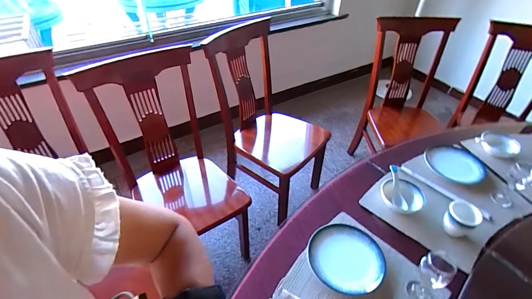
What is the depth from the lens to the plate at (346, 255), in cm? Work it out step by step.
Opposite edges: (308, 260), (385, 260)
True size across the view ≈ 18.4 cm
Size in pixels = 385 − 308 = 77 px
Focal length ≈ 300 px
Depth = focal length × true size ÷ size in pixels = 300 × 18.4 ÷ 77 = 71.7 cm
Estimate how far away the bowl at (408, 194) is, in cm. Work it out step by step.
Opposite edges: (380, 195), (424, 195)
True size across the view ≈ 12.1 cm
Size in pixels = 424 − 380 = 44 px
Depth = focal length × true size ÷ size in pixels = 300 × 12.1 ÷ 44 = 82.5 cm
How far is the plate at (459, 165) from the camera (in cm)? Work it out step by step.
Opposite edges: (425, 150), (485, 178)
True size across the view ≈ 21.0 cm
Size in pixels = √((485 − 425)² + (178 − 150)²) = 66 px
Depth = focal length × true size ÷ size in pixels = 300 × 21.0 ÷ 66 = 95.5 cm
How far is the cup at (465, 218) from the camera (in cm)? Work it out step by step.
Opposite edges: (443, 218), (483, 218)
True size across the view ≈ 10.3 cm
Size in pixels = 483 − 443 = 40 px
Depth = focal length × true size ÷ size in pixels = 300 × 10.3 ÷ 40 = 77.2 cm
